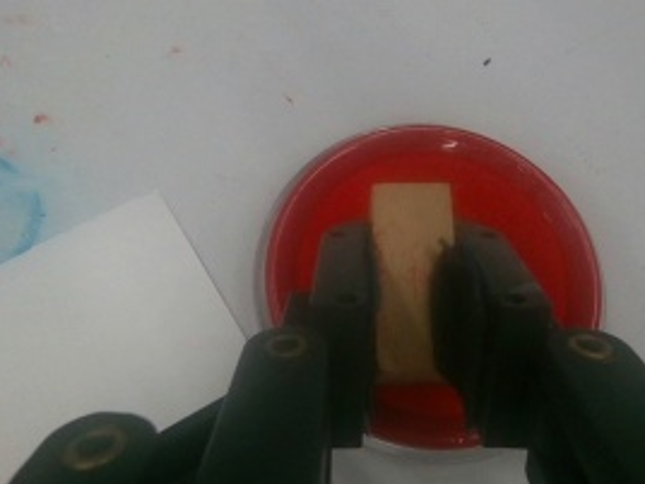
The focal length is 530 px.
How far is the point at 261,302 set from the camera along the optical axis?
130 millimetres

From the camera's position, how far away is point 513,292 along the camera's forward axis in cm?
7.4

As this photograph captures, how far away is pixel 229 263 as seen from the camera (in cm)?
13.3

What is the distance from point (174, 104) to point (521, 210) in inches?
3.87

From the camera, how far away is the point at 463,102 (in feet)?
0.496

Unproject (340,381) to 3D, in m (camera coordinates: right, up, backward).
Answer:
(0.003, -0.021, -0.077)

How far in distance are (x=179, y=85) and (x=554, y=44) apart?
0.115m

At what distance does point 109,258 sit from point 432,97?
9.8 centimetres

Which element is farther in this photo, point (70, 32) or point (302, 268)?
point (70, 32)

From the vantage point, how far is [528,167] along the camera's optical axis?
0.409ft

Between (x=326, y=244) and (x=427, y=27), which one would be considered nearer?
(x=326, y=244)

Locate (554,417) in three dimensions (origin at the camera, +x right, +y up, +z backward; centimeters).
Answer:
(3.0, -2.3, -6.4)

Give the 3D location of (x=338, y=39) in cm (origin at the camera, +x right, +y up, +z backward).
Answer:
(0.5, 6.1, -15.9)

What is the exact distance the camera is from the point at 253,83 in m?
0.154

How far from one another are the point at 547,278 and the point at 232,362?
2.99 inches

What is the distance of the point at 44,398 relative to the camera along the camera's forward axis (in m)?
0.121

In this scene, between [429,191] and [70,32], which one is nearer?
[429,191]

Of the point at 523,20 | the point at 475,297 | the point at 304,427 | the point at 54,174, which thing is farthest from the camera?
the point at 523,20

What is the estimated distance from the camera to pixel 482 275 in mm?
79

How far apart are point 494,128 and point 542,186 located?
0.031 m

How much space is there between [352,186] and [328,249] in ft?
0.124

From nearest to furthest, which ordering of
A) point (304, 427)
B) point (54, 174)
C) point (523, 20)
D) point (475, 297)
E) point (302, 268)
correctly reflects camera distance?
point (304, 427), point (475, 297), point (302, 268), point (54, 174), point (523, 20)

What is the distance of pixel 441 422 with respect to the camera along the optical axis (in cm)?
9.8
